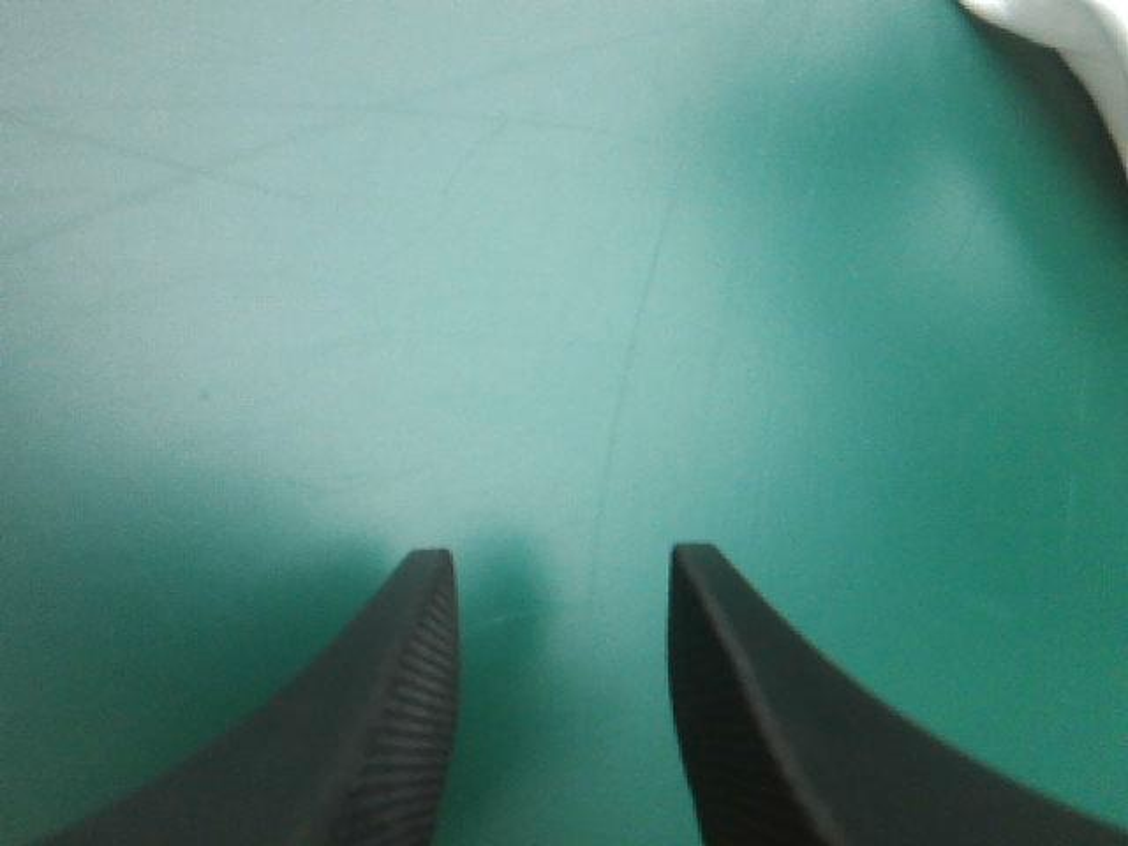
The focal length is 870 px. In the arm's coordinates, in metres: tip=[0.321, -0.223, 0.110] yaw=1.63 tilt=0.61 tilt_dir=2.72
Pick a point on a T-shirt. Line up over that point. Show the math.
T-shirt: pixel (1076, 36)
Where the gripper would land: (509, 593)
Gap right in the image ~ 0.130 m
Gap up in the image ~ 0.118 m
Image right, in the arm's axes = (cos(yaw), sin(yaw)) = (cos(1.63), sin(1.63)) = (-0.059, 0.998)
Image up, in the arm's axes = (-sin(yaw), cos(yaw)) = (-0.998, -0.059)
Move = gap right * image right + gap up * image up = 0.130 * (-0.059, 0.998) + 0.118 * (-0.998, -0.059) = (-0.125, 0.123) m
Goal = tip + move = (0.321, -0.223) + (-0.125, 0.123) = (0.196, -0.100) m
Distance to move = sqrt((-0.125)**2 + 0.123**2) = 0.175 m
Already lined up (within 0.02 m)? 0.175 >= 0.02, so no
